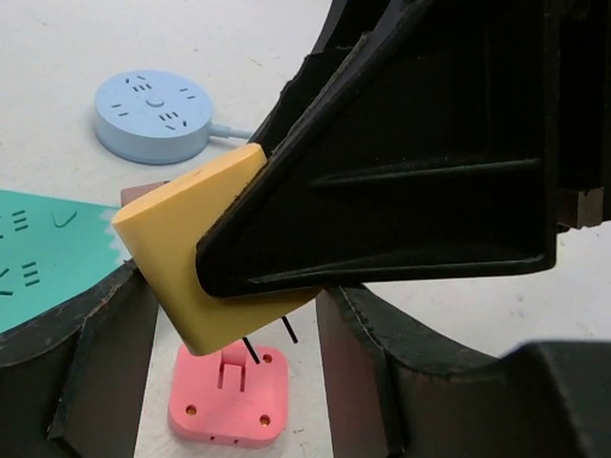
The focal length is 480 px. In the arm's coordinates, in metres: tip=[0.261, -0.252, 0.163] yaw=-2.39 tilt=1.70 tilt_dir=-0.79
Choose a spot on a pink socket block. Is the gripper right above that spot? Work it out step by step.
Pink socket block: pixel (228, 399)
Going straight down, the gripper lands at: (189, 435)
Gap right in the image: about 0.019 m
Gap up in the image: about 0.020 m
Image right, in the arm's axes = (cos(yaw), sin(yaw)) = (cos(-2.39), sin(-2.39)) = (-0.731, -0.683)
Image up, in the arm's axes = (-sin(yaw), cos(yaw)) = (0.683, -0.731)
Move = gap right * image right + gap up * image up = 0.019 * (-0.731, -0.683) + 0.020 * (0.683, -0.731) = (0.000, -0.028) m
Target = tip + move = (0.261, -0.252) + (0.000, -0.028) = (0.261, -0.280) m
Distance to move = sqrt(0.000^2 + (-0.028)^2) = 0.028 m
Lined up (within 0.02 m)? 0.028 >= 0.02, so no
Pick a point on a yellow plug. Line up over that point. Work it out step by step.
Yellow plug: pixel (160, 227)
Going straight down, the gripper lands at: (189, 435)
Gap right in the image: about -0.024 m
Gap up in the image: about -0.016 m (as if seen from straight overhead; perspective puts the point's pixel above the landing spot)
Image right, in the arm's axes = (cos(yaw), sin(yaw)) = (cos(-2.39), sin(-2.39)) = (-0.731, -0.683)
Image up, in the arm's axes = (-sin(yaw), cos(yaw)) = (0.683, -0.731)
Move = gap right * image right + gap up * image up = -0.024 * (-0.731, -0.683) + (-0.016) * (0.683, -0.731) = (0.007, 0.028) m
Target = tip + move = (0.261, -0.252) + (0.007, 0.028) = (0.268, -0.224) m
Distance to move = sqrt(0.007^2 + 0.028^2) = 0.029 m
Lined up before moving (within 0.02 m)? 0.029 >= 0.02, so no
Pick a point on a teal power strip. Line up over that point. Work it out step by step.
Teal power strip: pixel (42, 248)
Going straight down, the gripper lands at: (189, 435)
Gap right in the image: about -0.098 m
Gap up in the image: about 0.087 m
Image right, in the arm's axes = (cos(yaw), sin(yaw)) = (cos(-2.39), sin(-2.39)) = (-0.731, -0.683)
Image up, in the arm's axes = (-sin(yaw), cos(yaw)) = (0.683, -0.731)
Move = gap right * image right + gap up * image up = -0.098 * (-0.731, -0.683) + 0.087 * (0.683, -0.731) = (0.131, 0.003) m
Target = tip + move = (0.261, -0.252) + (0.131, 0.003) = (0.392, -0.249) m
Distance to move = sqrt(0.131^2 + 0.003^2) = 0.131 m
Lined up before moving (within 0.02 m)? 0.131 >= 0.02, so no
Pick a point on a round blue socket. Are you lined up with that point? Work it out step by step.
Round blue socket: pixel (152, 113)
Going straight down, the gripper lands at: (189, 435)
Gap right in the image: about -0.061 m
Gap up in the image: about 0.247 m
Image right, in the arm's axes = (cos(yaw), sin(yaw)) = (cos(-2.39), sin(-2.39)) = (-0.731, -0.683)
Image up, in the arm's axes = (-sin(yaw), cos(yaw)) = (0.683, -0.731)
Move = gap right * image right + gap up * image up = -0.061 * (-0.731, -0.683) + 0.247 * (0.683, -0.731) = (0.213, -0.139) m
Target = tip + move = (0.261, -0.252) + (0.213, -0.139) = (0.474, -0.391) m
Distance to move = sqrt(0.213^2 + (-0.139)^2) = 0.254 m
Lined up (within 0.02 m)? 0.254 >= 0.02, so no
